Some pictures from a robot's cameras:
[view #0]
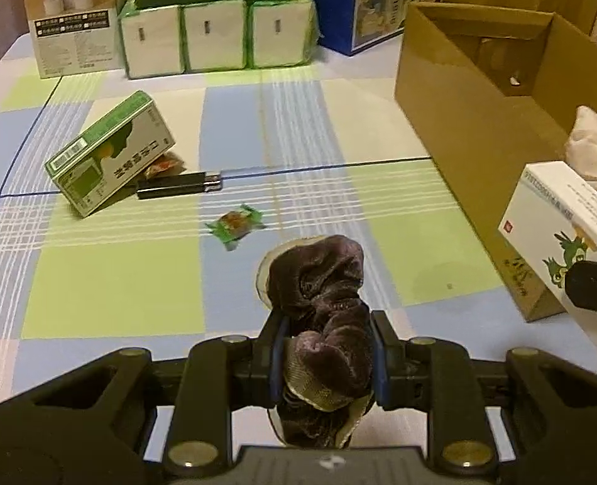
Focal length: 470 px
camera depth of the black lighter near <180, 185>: 43 centimeters
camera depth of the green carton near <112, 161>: 39 centimeters
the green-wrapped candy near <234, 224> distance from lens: 39 centimeters
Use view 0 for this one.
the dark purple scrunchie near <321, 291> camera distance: 15 centimeters
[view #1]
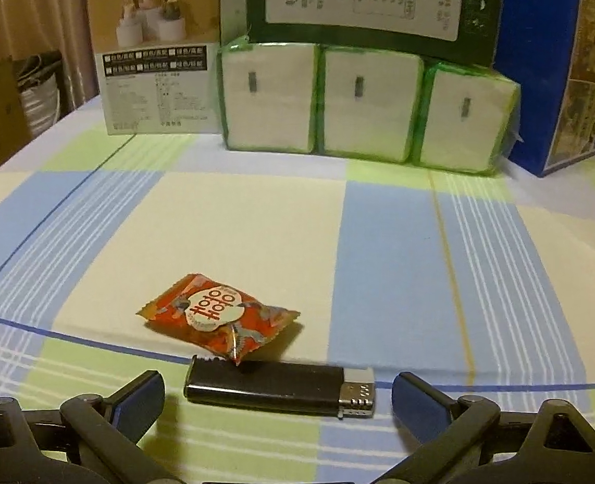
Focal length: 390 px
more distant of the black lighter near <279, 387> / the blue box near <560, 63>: the blue box
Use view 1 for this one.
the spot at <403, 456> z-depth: 13 centimeters
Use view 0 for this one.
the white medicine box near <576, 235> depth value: 17 centimeters
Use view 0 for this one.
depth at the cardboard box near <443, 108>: 42 centimeters
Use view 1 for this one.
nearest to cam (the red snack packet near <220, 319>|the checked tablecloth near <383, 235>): the red snack packet
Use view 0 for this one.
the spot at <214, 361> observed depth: 10 centimeters
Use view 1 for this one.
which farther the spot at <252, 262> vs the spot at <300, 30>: the spot at <300, 30>
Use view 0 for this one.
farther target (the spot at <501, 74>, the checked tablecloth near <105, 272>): the spot at <501, 74>
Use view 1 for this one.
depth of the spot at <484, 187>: 31 centimeters
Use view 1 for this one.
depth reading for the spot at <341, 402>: 15 centimeters
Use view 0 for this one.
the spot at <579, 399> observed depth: 8 centimeters
